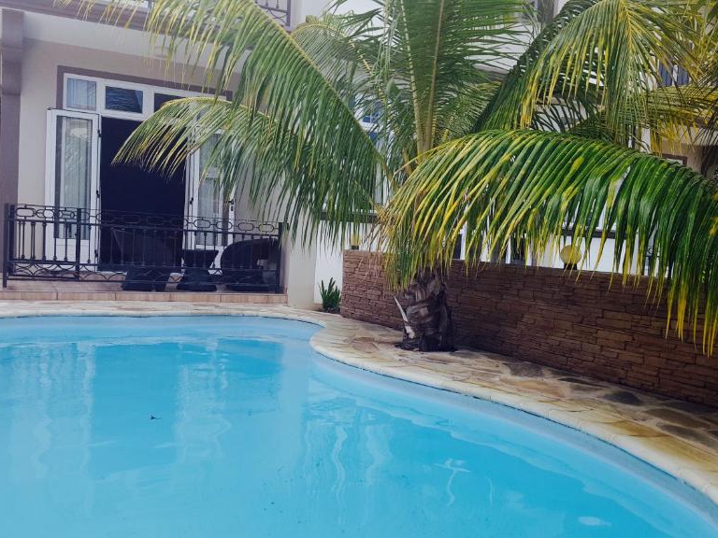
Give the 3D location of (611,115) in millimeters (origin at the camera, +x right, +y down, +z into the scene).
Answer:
(1596, -970, 4071)

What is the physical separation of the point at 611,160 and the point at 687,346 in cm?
209

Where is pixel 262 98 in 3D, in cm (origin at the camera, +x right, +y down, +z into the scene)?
(-82, -144, 540)

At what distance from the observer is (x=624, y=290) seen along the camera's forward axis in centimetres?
503

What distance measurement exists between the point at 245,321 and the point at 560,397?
4915 millimetres

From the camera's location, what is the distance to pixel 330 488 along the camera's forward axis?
3459 mm

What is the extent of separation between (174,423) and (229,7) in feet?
10.0

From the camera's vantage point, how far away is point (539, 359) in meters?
5.82

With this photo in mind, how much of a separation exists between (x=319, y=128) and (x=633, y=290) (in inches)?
110

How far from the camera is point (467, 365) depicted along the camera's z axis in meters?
5.62

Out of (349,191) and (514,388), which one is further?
(349,191)

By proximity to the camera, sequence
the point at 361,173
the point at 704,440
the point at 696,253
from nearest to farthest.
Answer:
1. the point at 696,253
2. the point at 704,440
3. the point at 361,173

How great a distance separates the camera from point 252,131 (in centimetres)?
603

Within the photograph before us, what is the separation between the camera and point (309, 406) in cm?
503

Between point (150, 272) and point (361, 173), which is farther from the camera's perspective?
point (150, 272)

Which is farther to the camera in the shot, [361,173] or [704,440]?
[361,173]

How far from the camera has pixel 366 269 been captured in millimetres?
8283

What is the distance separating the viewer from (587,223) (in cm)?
312

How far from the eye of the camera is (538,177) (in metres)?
3.17

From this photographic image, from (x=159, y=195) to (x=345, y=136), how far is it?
8.01m

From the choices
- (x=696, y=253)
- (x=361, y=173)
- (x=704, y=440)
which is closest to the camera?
(x=696, y=253)

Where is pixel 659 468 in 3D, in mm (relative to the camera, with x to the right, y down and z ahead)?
(1569, 1043, 3371)

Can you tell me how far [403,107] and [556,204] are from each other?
2.94 m
